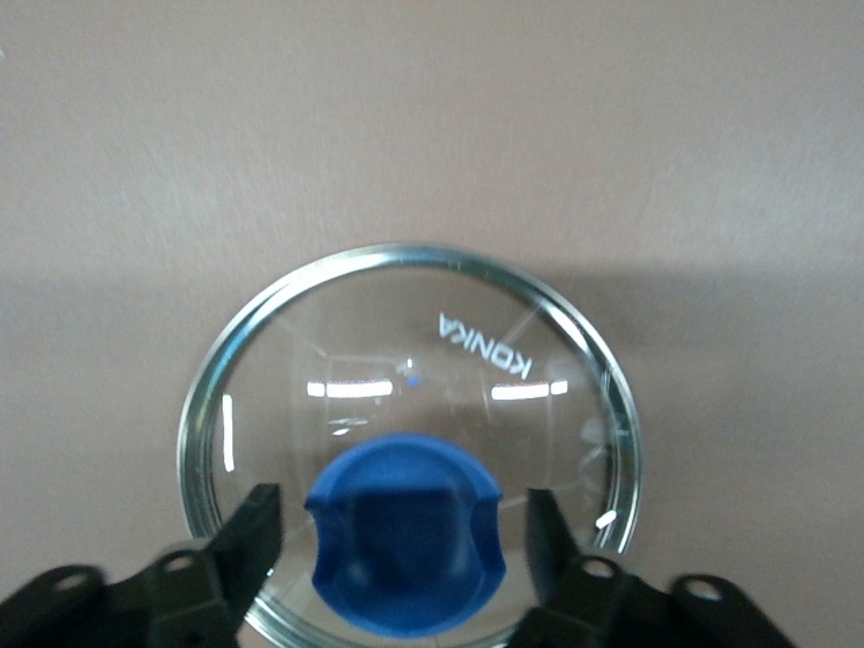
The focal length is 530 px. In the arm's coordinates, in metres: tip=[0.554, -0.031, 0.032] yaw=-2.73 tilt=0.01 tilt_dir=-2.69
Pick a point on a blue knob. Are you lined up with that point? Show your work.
Blue knob: pixel (402, 506)
Going straight down, the gripper lands at: (403, 527)
Gap right in the image ≈ 0.001 m
Gap up in the image ≈ 0.016 m
Image right, in the arm's axes = (cos(yaw), sin(yaw)) = (cos(-2.73), sin(-2.73)) = (-0.916, -0.400)
Image up, in the arm's axes = (-sin(yaw), cos(yaw)) = (0.400, -0.916)
Move = gap right × image right + gap up × image up = 0.001 × (-0.916, -0.400) + 0.016 × (0.400, -0.916) = (0.005, -0.015) m
New position = tip + move = (0.554, -0.031) + (0.005, -0.015) = (0.559, -0.046) m
Length of the move = √(0.005² + (-0.015)²) = 0.016 m
Lined up (within 0.02 m)? 0.016 < 0.02, so yes
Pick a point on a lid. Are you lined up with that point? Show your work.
Lid: pixel (442, 344)
Going straight down, the gripper lands at: (403, 527)
Gap right in the image ≈ 0.014 m
Gap up in the image ≈ 0.054 m
Image right, in the arm's axes = (cos(yaw), sin(yaw)) = (cos(-2.73), sin(-2.73)) = (-0.916, -0.400)
Image up, in the arm's axes = (-sin(yaw), cos(yaw)) = (0.400, -0.916)
Move = gap right × image right + gap up × image up = 0.014 × (-0.916, -0.400) + 0.054 × (0.400, -0.916) = (0.009, -0.055) m
New position = tip + move = (0.554, -0.031) + (0.009, -0.055) = (0.563, -0.086) m
Length of the move = √(0.009² + (-0.055)²) = 0.056 m
Lined up (within 0.02 m)? 0.056 ≥ 0.02, so no
